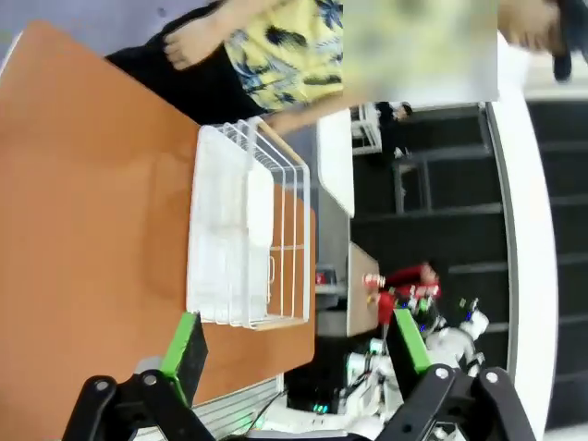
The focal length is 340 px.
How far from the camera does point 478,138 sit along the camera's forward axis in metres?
4.878

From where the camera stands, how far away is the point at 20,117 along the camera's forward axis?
321 millimetres

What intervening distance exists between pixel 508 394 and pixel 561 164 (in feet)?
18.702

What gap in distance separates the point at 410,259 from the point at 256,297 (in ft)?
14.712

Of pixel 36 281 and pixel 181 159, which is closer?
pixel 36 281

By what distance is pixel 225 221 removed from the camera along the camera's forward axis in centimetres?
73.7

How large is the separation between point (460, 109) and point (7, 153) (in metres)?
6.090

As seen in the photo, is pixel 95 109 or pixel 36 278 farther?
pixel 95 109

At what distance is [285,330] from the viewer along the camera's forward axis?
3.336 feet

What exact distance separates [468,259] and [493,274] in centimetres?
45.5

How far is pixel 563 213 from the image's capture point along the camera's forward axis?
12.538ft

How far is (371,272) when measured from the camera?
8.788ft

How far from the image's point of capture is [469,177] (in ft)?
15.797

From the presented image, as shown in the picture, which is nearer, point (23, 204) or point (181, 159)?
point (23, 204)

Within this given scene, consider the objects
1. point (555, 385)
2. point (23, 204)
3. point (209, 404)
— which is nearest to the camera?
point (23, 204)

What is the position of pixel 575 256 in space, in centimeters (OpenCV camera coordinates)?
(407.0, 50.0, 360.0)

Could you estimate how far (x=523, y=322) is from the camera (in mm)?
3760

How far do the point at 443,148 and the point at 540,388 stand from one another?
4067 millimetres

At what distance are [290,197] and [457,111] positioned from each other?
5218mm

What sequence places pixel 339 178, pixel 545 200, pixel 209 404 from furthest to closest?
pixel 545 200, pixel 339 178, pixel 209 404

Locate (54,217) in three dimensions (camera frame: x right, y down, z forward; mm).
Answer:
(-325, -5, 373)

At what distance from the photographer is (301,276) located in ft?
3.879

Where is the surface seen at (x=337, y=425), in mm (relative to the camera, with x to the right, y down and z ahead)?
(144, 667, 944)
